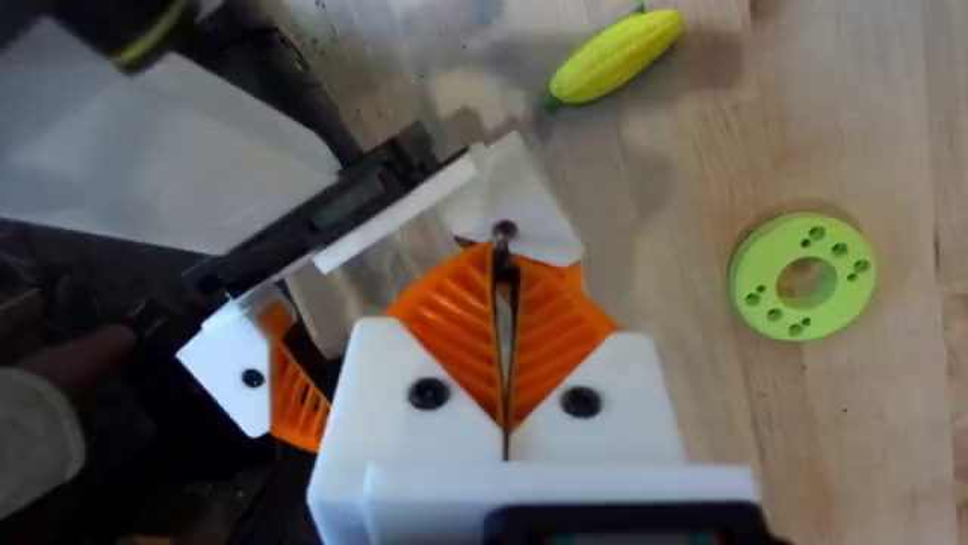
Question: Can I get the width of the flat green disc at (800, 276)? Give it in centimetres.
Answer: 9.0 cm

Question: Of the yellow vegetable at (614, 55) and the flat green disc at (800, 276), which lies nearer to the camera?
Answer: the yellow vegetable

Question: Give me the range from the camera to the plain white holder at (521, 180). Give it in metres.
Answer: 0.206 m

